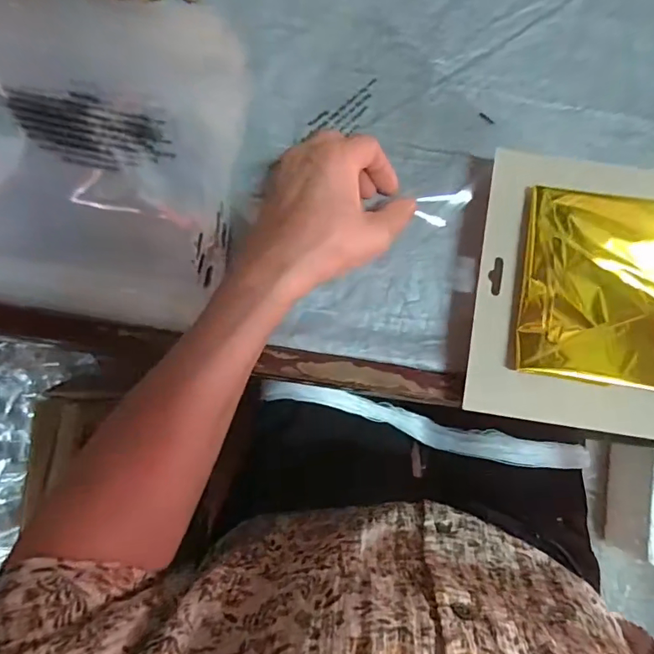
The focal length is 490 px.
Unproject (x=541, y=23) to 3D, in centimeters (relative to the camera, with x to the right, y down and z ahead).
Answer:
(18.2, -25.2, 41.4)

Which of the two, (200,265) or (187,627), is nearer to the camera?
(187,627)

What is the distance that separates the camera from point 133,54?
42.0 centimetres

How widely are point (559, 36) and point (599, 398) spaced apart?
310 mm

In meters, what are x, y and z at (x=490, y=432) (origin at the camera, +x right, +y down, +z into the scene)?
(0.183, 0.117, 0.515)

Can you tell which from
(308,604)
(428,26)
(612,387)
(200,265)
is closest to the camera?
(308,604)

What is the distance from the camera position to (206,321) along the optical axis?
30.2cm

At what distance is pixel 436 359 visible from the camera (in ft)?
1.165

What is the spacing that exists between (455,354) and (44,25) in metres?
0.394

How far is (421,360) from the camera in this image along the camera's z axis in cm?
35.7

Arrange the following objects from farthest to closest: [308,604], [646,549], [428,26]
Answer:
1. [646,549]
2. [428,26]
3. [308,604]

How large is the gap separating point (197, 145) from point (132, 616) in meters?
0.325

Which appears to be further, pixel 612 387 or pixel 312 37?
pixel 312 37

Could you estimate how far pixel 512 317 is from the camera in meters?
0.330

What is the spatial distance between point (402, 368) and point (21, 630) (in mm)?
256

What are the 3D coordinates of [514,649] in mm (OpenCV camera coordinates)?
(93, 159, 220)

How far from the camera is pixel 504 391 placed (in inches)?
12.54

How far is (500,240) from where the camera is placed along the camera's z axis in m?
0.347

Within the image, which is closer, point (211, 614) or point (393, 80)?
point (211, 614)

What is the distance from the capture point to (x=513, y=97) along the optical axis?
40.1 cm

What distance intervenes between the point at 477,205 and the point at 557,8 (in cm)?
19.0

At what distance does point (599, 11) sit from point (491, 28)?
94 mm

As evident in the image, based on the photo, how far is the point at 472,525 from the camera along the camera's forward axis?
34.7cm
